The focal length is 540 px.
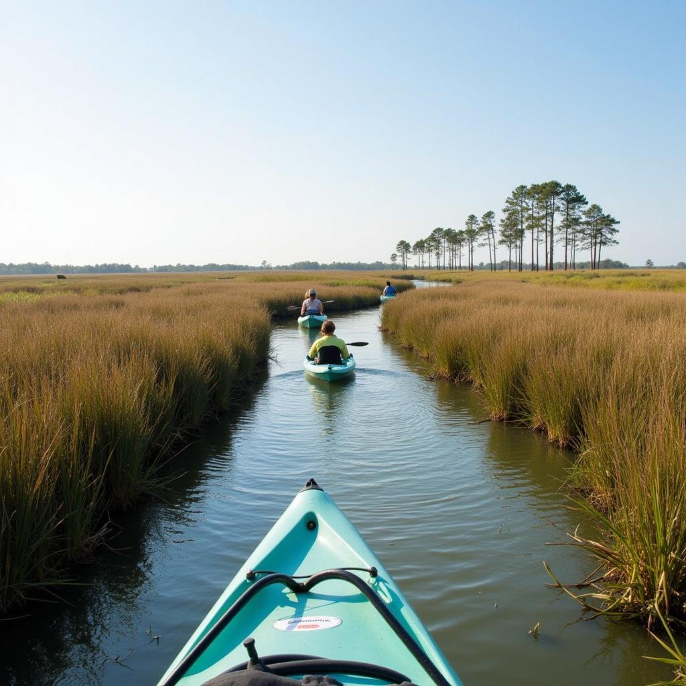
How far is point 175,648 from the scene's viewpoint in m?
3.79

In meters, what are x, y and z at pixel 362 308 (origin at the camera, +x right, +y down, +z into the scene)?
(1.28, -2.31, 36.12)

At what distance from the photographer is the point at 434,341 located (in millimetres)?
14156

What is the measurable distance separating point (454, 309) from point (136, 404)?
12758 millimetres

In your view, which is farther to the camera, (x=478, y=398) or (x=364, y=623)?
(x=478, y=398)

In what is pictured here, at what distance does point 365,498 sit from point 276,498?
1051 mm

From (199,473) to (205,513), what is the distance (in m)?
1.34

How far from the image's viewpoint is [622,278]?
3881cm

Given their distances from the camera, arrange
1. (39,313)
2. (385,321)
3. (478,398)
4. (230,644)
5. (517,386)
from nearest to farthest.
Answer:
(230,644)
(517,386)
(478,398)
(39,313)
(385,321)

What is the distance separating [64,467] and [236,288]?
1151 inches

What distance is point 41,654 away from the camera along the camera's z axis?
3682mm

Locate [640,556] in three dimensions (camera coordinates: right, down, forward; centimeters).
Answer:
(208, 149, 378)

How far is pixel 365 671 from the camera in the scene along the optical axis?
2439 mm

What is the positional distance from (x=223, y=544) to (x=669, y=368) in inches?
217

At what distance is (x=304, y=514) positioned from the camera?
4.05 m

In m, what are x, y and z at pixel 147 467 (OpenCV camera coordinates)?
(-2.53, 1.61, 6.99)

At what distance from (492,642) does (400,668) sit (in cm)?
144

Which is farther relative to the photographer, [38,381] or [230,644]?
[38,381]

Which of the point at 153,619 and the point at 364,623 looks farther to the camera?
the point at 153,619

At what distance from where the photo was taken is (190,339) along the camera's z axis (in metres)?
9.70

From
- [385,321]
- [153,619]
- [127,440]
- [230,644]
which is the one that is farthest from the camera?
[385,321]

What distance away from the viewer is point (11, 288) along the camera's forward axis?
120ft

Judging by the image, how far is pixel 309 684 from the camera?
83.6 inches
